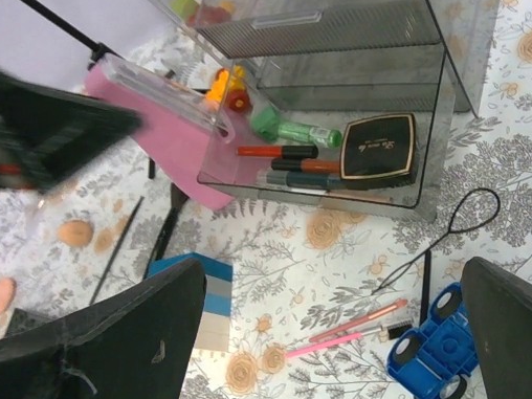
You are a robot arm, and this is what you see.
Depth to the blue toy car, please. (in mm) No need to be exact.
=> 348
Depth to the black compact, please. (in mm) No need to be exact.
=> 383
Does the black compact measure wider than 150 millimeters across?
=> No.
